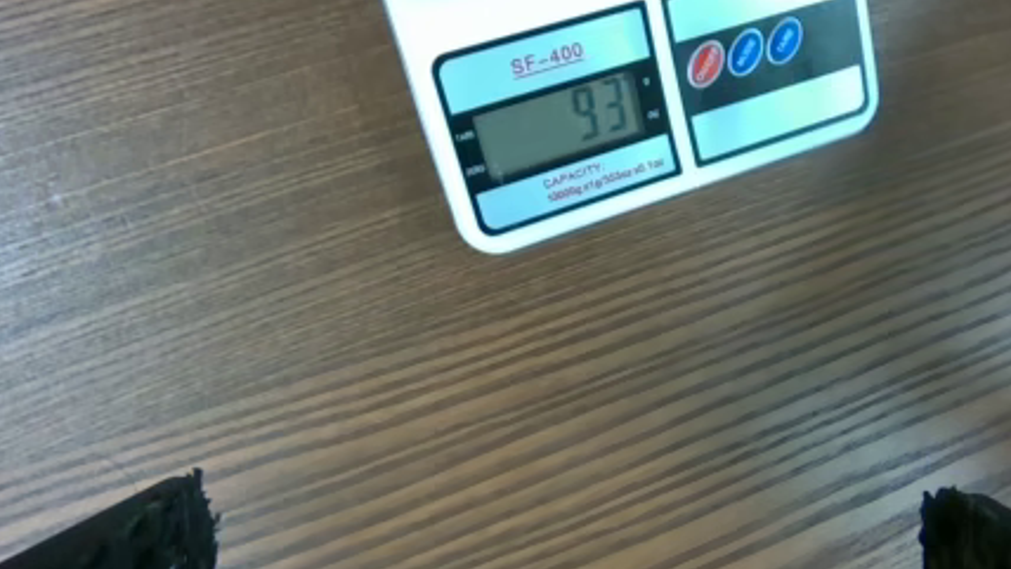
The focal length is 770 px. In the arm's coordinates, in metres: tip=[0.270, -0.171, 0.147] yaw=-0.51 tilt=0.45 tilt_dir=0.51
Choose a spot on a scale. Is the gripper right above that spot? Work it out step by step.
Scale: at (641, 55)
Going straight down, the gripper lands at: (463, 319)
Offset right in the picture ≈ 0.052 m
Offset up in the picture ≈ 0.084 m
Picture right, in the arm's axes = (cos(yaw), sin(yaw)) = (cos(-0.51), sin(-0.51)) = (0.873, -0.488)
Picture up, in the arm's axes = (-sin(yaw), cos(yaw)) = (0.488, 0.873)
Move = offset right · picture right + offset up · picture up = 0.052 · (0.873, -0.488) + 0.084 · (0.488, 0.873) = (0.086, 0.048) m
Goal = tip + move = (0.270, -0.171) + (0.086, 0.048) = (0.356, -0.123) m
Distance to move = √(0.086² + 0.048²) = 0.098 m
Lined up (within 0.02 m)? 0.098 ≥ 0.02, so no
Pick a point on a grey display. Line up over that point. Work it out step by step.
Grey display: at (577, 119)
Going straight down, the gripper lands at: (463, 319)
Offset right in the picture ≈ 0.033 m
Offset up in the picture ≈ 0.064 m
Picture right, in the arm's axes = (cos(yaw), sin(yaw)) = (cos(-0.51), sin(-0.51)) = (0.873, -0.488)
Picture up, in the arm's axes = (-sin(yaw), cos(yaw)) = (0.488, 0.873)
Move = offset right · picture right + offset up · picture up = 0.033 · (0.873, -0.488) + 0.064 · (0.488, 0.873) = (0.060, 0.040) m
Goal = tip + move = (0.270, -0.171) + (0.060, 0.040) = (0.330, -0.131) m
Distance to move = √(0.060² + 0.040²) = 0.072 m
Lined up before the move (within 0.02 m)? 0.072 ≥ 0.02, so no
